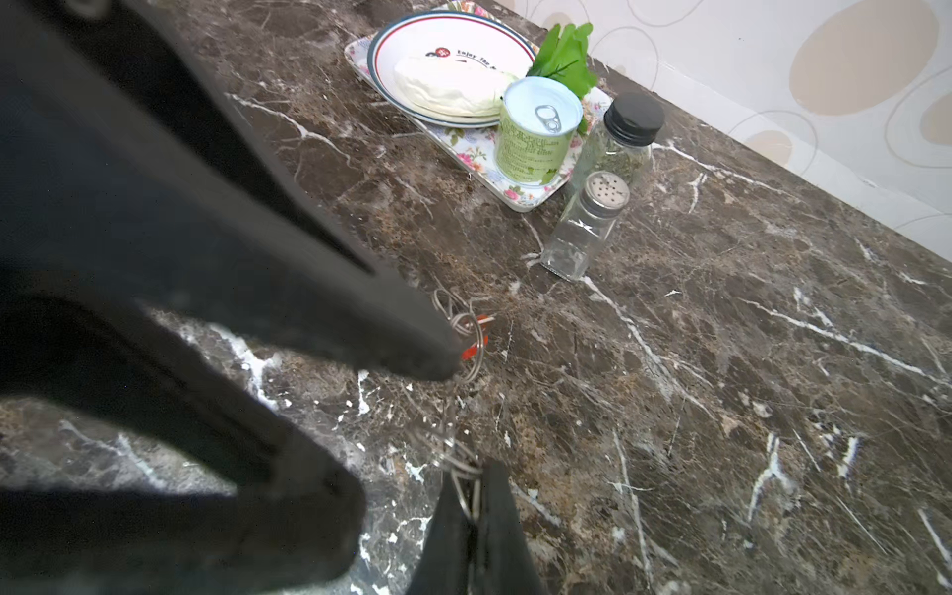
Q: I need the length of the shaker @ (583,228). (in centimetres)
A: 8.9 cm
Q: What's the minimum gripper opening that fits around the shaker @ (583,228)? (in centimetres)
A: 3.7 cm
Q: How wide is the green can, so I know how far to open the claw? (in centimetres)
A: 6.7 cm
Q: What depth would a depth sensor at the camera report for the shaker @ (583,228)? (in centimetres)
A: 25.1 cm
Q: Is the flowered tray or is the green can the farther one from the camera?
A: the flowered tray
